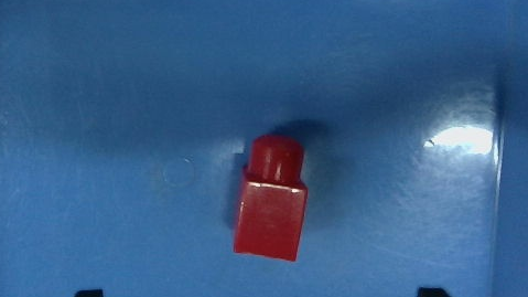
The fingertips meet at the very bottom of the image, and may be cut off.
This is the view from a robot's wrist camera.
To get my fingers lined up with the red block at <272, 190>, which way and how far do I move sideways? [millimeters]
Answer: Right by 11 millimeters.
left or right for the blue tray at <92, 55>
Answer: Left.
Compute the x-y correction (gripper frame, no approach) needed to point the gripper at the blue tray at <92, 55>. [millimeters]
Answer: Left by 81 millimeters, then up by 76 millimeters.
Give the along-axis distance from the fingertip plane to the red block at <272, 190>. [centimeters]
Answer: Roughly 8.6 centimeters.
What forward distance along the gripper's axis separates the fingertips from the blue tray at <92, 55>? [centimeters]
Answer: Roughly 11.3 centimeters.
